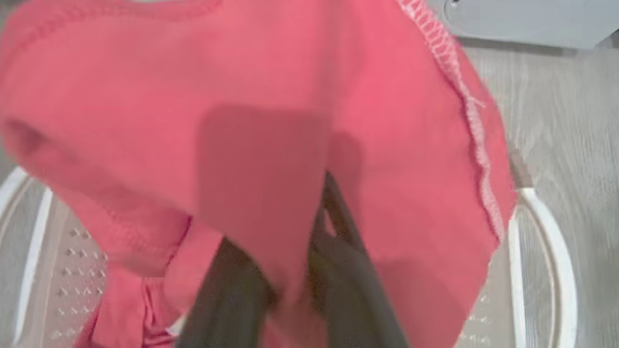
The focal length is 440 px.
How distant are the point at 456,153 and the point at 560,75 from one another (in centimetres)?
38.8

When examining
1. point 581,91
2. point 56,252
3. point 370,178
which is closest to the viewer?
point 370,178

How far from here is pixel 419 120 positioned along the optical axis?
0.410 feet

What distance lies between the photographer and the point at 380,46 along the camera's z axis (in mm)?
115

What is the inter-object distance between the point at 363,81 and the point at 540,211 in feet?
0.577

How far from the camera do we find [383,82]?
11.8 cm

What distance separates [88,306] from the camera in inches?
11.27

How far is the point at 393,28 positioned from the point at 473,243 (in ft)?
0.244

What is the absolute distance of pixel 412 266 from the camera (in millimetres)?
128

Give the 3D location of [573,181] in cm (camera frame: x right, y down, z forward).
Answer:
(25.1, 0.7, 42.0)

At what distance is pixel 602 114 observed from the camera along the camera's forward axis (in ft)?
1.437

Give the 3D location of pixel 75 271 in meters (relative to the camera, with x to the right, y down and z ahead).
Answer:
(-0.146, 0.060, 0.280)

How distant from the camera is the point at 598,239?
0.409m

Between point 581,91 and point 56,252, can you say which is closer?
point 56,252

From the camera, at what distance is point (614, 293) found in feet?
1.308

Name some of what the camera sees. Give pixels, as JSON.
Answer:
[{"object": "basket", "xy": [546, 321]}]

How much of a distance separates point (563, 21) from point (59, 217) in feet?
1.386

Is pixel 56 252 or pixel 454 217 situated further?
pixel 56 252
